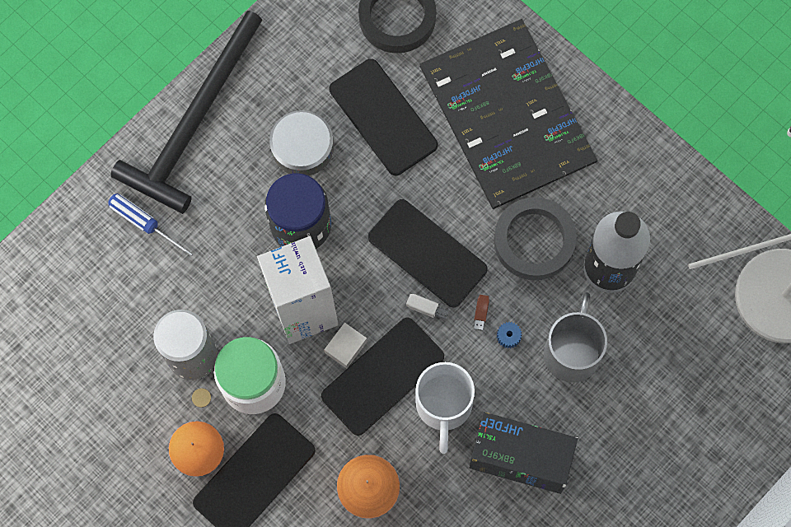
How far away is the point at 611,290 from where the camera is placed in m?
2.129

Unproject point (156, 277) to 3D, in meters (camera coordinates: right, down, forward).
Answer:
(-0.318, 0.018, 2.158)

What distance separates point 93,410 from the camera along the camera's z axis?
83.08 inches

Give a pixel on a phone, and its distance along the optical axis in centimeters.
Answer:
(255, 474), 207.6 centimeters

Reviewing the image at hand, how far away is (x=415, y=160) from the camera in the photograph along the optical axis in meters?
2.189

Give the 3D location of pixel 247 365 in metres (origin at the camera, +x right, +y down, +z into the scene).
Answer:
(-0.184, 0.127, 2.022)

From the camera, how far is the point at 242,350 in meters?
2.027

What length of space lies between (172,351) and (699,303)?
27.14 inches

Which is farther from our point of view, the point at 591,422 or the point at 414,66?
the point at 414,66

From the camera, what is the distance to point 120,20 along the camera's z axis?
3131 mm

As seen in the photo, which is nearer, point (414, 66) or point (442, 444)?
point (442, 444)

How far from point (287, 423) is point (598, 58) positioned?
127.8cm

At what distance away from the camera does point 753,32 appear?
310.5 centimetres

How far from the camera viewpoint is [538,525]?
6.763 feet

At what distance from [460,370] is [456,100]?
39.1 cm

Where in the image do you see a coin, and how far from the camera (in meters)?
(201, 398), 2.111 meters

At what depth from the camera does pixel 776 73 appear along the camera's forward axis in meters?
3.081

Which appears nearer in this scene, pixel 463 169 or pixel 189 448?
pixel 189 448

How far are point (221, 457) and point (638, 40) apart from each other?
1.421 metres
